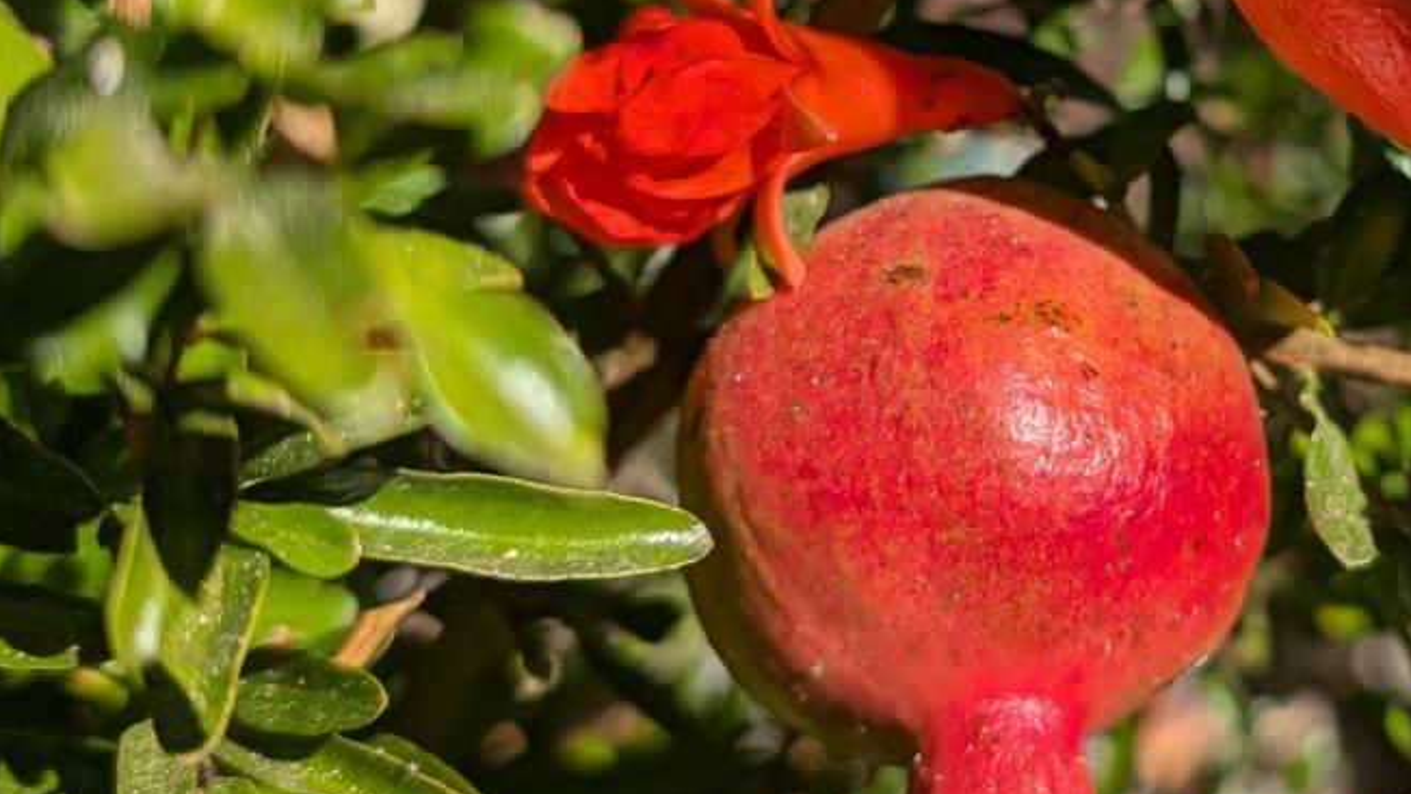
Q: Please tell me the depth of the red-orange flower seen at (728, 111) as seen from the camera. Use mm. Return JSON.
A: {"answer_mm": 346}
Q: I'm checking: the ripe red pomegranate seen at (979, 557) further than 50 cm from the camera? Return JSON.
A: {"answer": false}
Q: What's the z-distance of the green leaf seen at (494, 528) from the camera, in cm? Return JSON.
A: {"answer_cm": 30.7}
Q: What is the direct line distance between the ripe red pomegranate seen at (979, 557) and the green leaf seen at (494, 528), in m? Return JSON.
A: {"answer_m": 0.045}
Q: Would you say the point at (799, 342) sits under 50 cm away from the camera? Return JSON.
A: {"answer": true}
